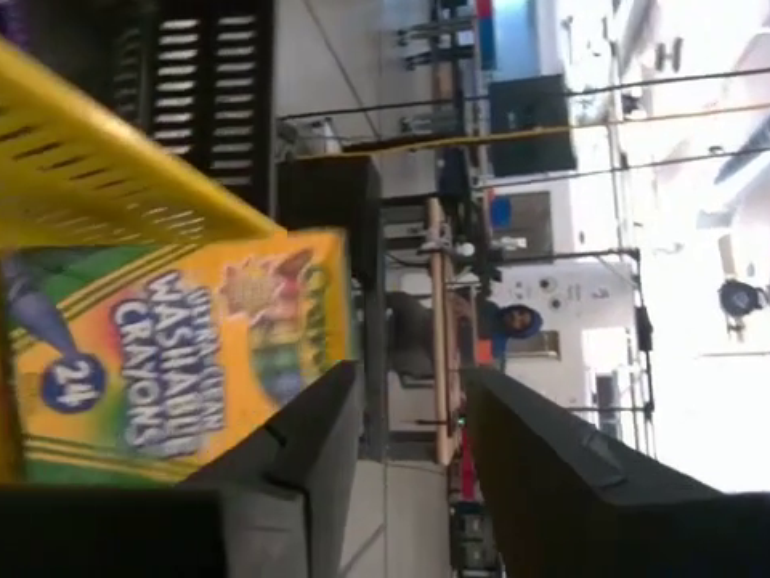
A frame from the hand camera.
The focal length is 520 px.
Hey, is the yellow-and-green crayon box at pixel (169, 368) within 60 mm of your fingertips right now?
No.
